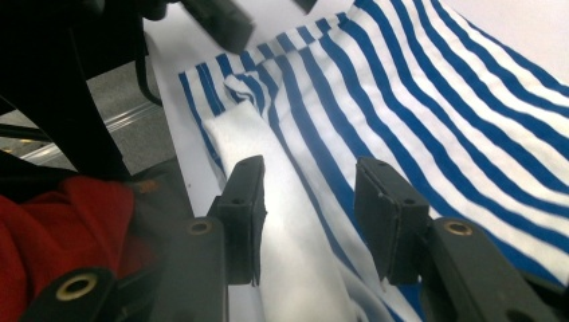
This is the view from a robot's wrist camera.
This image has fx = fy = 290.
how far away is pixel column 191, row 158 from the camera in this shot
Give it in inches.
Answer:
Approximately 7.5 in.
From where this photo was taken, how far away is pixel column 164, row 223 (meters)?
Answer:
About 0.258 m.
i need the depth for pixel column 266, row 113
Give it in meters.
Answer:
Depth: 0.190 m.
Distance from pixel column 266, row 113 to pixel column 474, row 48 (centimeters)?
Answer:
Close to 15.1 cm.
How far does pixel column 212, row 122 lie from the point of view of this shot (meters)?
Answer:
Estimated at 0.188 m.
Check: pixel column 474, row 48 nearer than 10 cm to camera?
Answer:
No.
